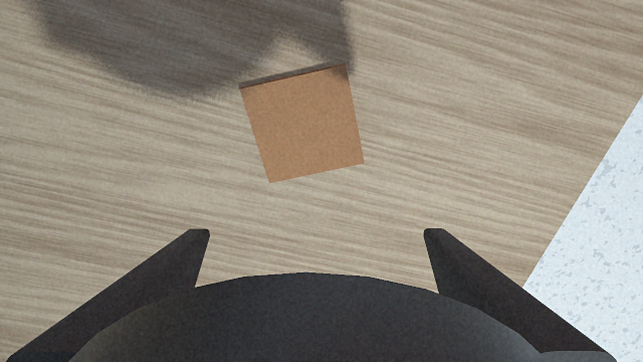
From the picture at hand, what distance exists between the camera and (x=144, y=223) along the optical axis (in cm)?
20.7

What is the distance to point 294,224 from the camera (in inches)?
8.22

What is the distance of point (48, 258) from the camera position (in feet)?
0.705

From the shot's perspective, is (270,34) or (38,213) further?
(38,213)

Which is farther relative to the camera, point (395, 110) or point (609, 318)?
point (609, 318)

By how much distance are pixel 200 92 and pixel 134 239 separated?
89mm

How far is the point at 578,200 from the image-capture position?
0.207m

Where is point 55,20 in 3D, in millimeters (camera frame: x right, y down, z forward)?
(-107, -64, 163)

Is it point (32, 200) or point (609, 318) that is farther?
point (609, 318)

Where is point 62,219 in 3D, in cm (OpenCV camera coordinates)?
(-13.1, 2.0, 20.4)

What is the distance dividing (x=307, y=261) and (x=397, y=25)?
126mm

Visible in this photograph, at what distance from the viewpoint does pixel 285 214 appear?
0.676ft

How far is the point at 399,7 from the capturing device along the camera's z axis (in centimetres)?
16.4

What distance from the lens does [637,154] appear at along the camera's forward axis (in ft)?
0.643

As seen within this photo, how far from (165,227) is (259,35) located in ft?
0.355

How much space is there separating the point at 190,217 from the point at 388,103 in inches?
4.45

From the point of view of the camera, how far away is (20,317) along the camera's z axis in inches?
9.16
